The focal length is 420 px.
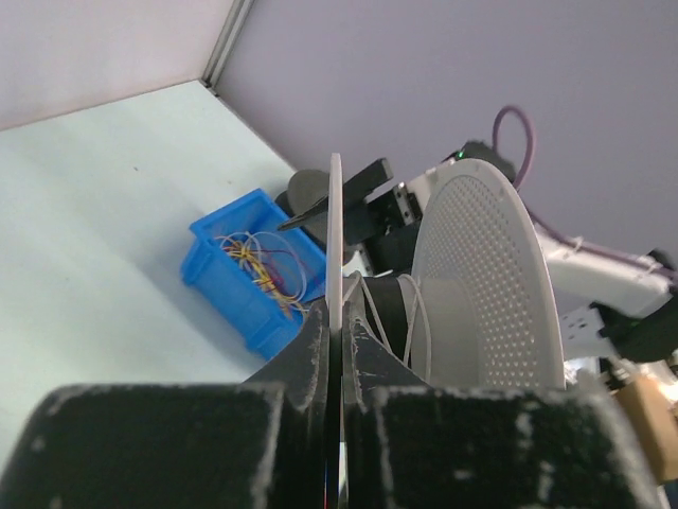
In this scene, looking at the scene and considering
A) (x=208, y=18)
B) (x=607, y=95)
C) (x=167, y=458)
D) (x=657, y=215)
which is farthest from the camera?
(x=208, y=18)

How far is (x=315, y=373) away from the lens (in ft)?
0.270

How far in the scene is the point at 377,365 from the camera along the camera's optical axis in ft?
0.283

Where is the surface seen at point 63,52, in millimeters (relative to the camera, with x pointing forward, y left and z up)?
(588, 401, 294)

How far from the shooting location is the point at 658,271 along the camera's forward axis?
497 millimetres

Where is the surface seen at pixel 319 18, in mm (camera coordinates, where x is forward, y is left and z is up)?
(807, 46, 469)

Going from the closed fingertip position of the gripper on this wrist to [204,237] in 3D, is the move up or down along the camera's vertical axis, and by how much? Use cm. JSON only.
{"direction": "up", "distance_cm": 4.5}

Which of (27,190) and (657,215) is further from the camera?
(657,215)

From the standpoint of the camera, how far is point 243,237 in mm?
690

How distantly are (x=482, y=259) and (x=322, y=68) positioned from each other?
78.7 cm

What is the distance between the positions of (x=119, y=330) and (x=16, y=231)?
18.2 centimetres

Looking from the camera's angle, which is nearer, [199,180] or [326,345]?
[326,345]

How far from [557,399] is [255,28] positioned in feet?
3.246

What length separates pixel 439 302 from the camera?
196mm

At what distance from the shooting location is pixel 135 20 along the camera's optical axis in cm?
65.4

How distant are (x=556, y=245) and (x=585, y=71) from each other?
0.388m

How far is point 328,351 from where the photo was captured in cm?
9.8

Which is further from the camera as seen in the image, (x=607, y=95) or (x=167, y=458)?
(x=607, y=95)

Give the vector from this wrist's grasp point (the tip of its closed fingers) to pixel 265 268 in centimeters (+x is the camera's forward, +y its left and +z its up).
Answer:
(54.4, 12.8, -0.1)

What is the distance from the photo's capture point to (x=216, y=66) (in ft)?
3.053

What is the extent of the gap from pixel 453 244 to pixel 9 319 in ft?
1.696

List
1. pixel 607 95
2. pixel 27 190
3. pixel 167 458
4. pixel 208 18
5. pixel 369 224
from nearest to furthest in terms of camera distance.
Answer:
pixel 167 458
pixel 369 224
pixel 27 190
pixel 607 95
pixel 208 18

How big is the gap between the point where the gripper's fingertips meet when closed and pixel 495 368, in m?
0.071

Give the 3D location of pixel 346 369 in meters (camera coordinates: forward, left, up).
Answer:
(0.086, -0.001, -0.023)

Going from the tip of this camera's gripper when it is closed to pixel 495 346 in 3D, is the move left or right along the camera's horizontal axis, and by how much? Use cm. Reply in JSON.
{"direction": "right", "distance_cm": 6.4}

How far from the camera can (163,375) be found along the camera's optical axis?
53.3 cm

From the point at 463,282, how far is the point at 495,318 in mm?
30
